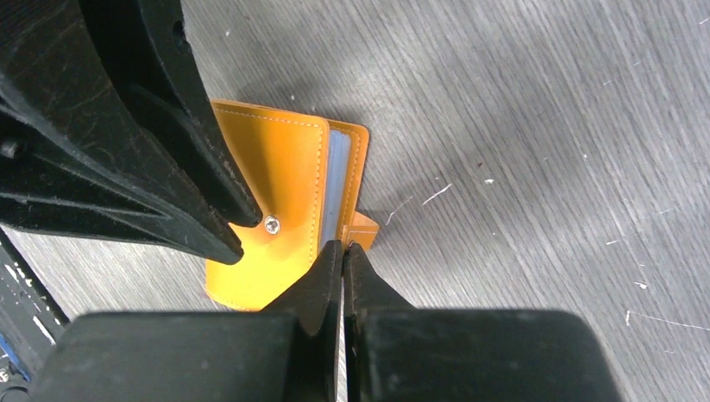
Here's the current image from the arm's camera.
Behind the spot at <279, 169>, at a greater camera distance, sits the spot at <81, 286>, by three inches.
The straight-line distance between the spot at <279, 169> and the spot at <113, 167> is three inches.
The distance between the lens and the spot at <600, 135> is six inches.
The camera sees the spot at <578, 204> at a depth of seven inches.
